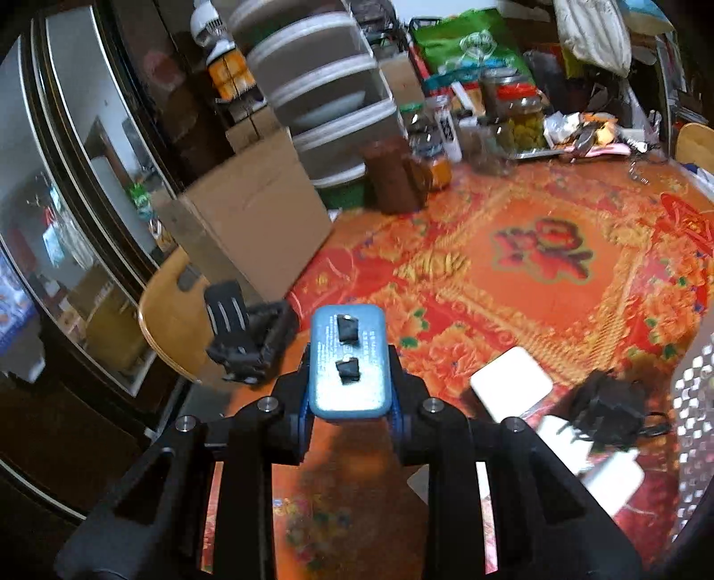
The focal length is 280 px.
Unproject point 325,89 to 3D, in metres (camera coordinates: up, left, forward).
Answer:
(0.402, 0.049, 0.473)

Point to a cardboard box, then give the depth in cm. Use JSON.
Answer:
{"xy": [250, 214], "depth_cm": 39.6}

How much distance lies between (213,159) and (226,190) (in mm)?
978

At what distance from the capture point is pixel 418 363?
0.266 meters

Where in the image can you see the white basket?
(694, 402)

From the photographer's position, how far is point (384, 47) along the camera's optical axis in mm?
723

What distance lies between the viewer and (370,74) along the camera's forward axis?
47.2 centimetres

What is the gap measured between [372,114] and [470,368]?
1.683ft

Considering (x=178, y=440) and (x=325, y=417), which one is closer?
(x=178, y=440)

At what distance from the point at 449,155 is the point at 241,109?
1076 millimetres

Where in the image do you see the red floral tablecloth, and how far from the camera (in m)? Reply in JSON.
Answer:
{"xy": [536, 277], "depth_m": 0.272}

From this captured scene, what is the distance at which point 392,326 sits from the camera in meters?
0.318

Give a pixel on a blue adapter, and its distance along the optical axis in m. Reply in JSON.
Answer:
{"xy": [349, 364], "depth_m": 0.082}

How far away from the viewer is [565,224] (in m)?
0.303

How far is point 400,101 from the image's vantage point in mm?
885

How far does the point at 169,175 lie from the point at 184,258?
0.639m

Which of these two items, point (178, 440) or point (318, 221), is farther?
point (318, 221)

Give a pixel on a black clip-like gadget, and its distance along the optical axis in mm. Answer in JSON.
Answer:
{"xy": [243, 335], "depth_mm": 316}

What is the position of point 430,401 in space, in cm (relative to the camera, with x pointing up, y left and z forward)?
(-3.6, -2.4, 7.5)

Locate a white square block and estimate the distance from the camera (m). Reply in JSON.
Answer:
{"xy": [511, 388], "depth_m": 0.168}

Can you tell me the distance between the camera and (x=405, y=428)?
6.8 cm

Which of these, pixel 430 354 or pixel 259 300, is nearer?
pixel 430 354

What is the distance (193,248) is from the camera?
1.282 ft
